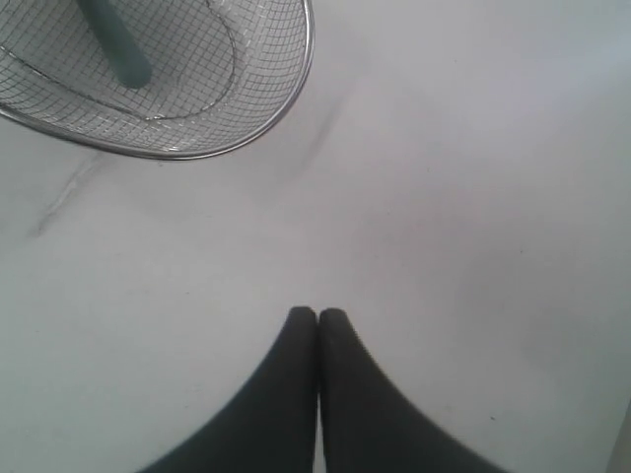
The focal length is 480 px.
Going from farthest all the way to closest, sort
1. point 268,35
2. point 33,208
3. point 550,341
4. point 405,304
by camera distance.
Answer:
point 550,341
point 405,304
point 268,35
point 33,208

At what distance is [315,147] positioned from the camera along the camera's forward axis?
400 millimetres

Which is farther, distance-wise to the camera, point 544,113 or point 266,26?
point 544,113

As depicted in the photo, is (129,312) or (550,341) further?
(550,341)

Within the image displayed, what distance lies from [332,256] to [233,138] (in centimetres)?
13.0

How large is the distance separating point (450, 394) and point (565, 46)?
353 mm

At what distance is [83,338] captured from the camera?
33.4cm

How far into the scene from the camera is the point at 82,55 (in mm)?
356

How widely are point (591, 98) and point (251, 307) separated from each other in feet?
1.28

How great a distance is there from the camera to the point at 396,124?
423mm

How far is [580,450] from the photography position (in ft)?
1.42

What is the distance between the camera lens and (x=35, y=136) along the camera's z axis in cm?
34.2

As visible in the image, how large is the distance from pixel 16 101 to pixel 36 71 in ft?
0.08

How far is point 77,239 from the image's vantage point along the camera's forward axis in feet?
1.12

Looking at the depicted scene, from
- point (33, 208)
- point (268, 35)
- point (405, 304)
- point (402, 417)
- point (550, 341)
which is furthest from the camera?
point (550, 341)

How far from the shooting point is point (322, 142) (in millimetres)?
402

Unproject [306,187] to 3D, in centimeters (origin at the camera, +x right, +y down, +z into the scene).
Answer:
(-0.7, -2.3, 39.3)

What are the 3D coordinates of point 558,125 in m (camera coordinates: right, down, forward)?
(0.234, -0.086, 0.471)

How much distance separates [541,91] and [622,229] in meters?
0.15

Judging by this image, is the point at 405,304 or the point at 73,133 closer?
the point at 73,133

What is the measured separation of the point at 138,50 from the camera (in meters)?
0.34

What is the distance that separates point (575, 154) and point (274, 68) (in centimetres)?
30.5

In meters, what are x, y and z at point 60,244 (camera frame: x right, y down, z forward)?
(-0.175, 0.020, 0.337)
